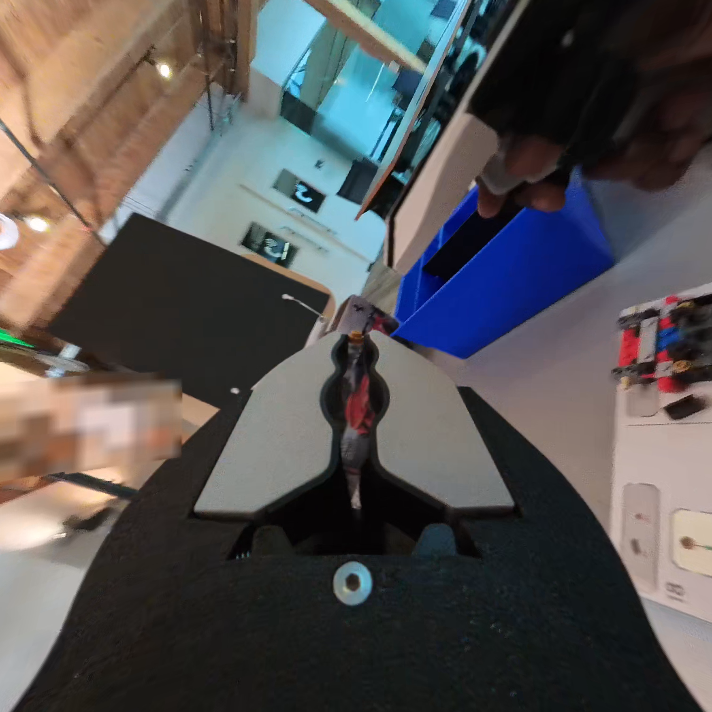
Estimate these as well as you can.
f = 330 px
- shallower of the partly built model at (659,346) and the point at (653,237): partly built model at (659,346)
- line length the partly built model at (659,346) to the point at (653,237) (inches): 4.6
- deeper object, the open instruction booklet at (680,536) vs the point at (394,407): open instruction booklet at (680,536)
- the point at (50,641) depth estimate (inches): 139.6
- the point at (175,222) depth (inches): 178.9
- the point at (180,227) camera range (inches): 180.0
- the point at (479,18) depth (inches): 124.5
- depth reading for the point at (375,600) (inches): 1.9
